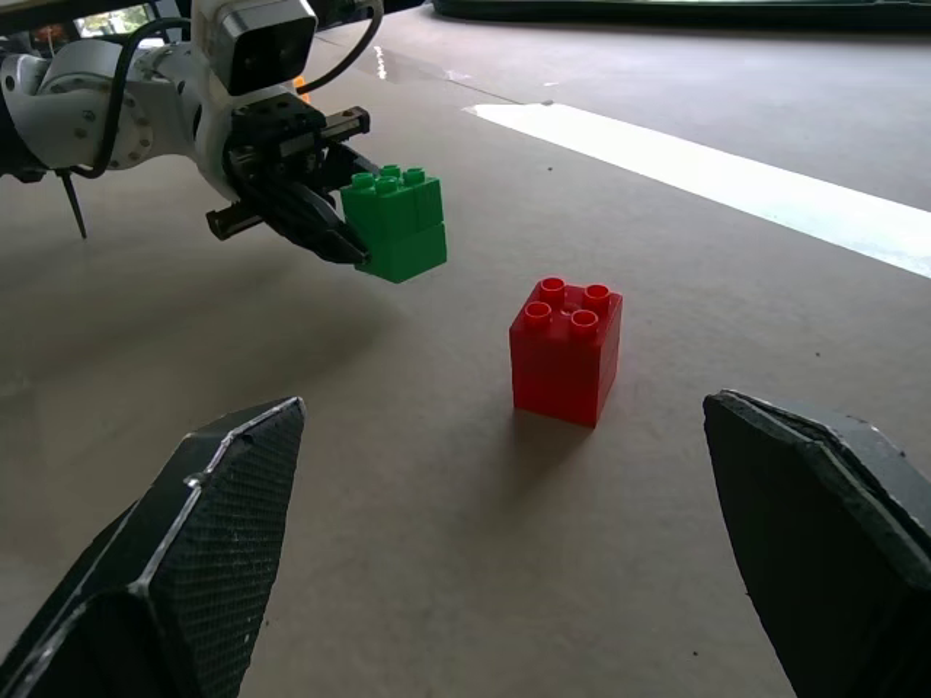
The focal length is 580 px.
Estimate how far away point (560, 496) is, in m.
0.184
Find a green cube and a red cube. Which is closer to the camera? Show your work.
Green cube: pixel (393, 210), depth: about 24.0 cm
Red cube: pixel (568, 326), depth: about 18.6 cm
Depths: 18.6 < 24.0
Answer: red cube
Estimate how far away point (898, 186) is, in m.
0.302
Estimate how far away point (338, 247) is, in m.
0.255
